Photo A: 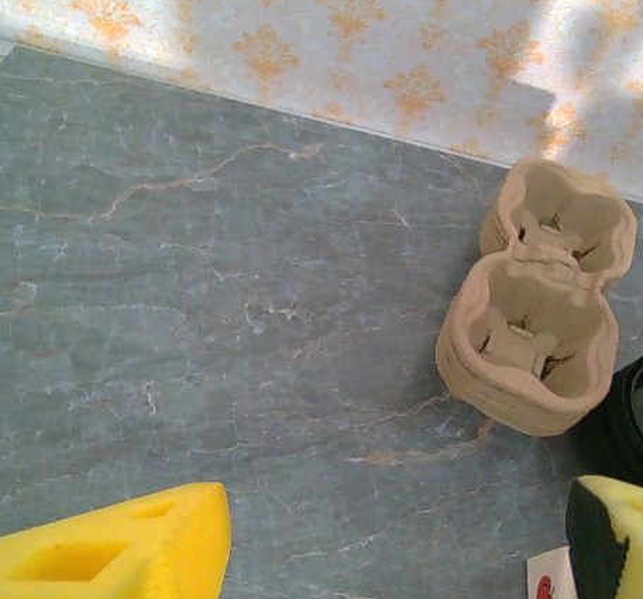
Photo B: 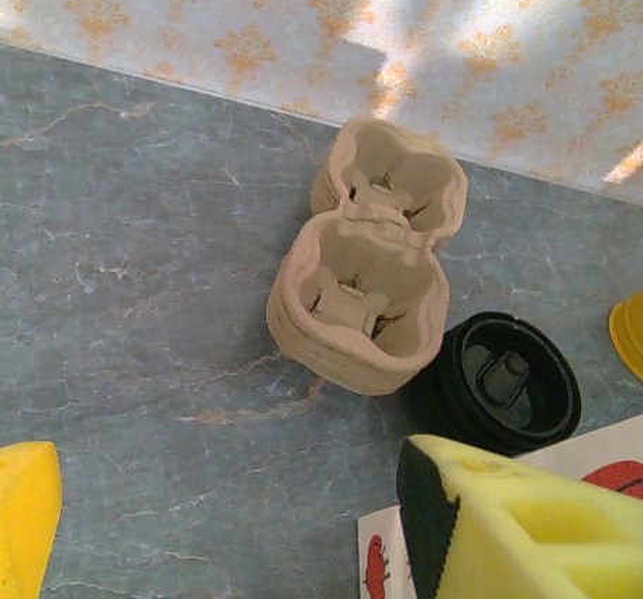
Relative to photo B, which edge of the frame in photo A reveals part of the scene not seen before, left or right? Left
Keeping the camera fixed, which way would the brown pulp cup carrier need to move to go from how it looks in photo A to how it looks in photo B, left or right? Left
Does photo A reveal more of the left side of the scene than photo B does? Yes
